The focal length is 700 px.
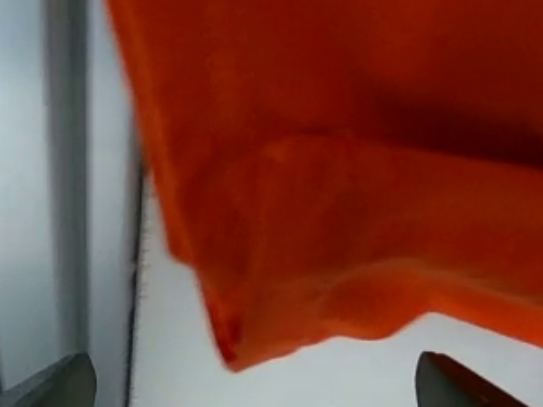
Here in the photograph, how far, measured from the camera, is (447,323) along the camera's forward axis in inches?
7.18

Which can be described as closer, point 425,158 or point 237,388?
point 425,158

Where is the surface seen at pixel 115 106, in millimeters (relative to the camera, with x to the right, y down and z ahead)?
(-32, -20, 146)

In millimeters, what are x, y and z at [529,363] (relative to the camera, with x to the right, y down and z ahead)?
(70, 44, 188)

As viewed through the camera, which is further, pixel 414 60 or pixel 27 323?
pixel 27 323

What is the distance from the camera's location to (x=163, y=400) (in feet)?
0.72

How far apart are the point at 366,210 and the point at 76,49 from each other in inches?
2.61

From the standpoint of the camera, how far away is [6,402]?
0.11m

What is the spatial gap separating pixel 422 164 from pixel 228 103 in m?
0.04

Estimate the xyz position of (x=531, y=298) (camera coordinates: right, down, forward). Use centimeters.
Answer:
(5.6, 2.0, 14.9)

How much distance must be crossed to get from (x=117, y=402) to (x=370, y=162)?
13.3 cm

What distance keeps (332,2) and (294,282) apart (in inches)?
2.08

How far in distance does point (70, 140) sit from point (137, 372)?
86mm

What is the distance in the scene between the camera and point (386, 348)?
7.54 inches

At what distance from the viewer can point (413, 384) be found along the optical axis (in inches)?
7.86

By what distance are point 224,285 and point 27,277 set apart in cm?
7.0

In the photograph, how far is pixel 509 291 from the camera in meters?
0.15

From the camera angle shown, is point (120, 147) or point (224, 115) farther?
point (120, 147)

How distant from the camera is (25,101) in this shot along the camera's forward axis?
151 millimetres

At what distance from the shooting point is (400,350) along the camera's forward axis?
19.1 cm

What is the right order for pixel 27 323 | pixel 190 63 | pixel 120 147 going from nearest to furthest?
1. pixel 190 63
2. pixel 120 147
3. pixel 27 323

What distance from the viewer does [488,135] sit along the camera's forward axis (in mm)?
135

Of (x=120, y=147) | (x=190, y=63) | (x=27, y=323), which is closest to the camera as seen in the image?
(x=190, y=63)
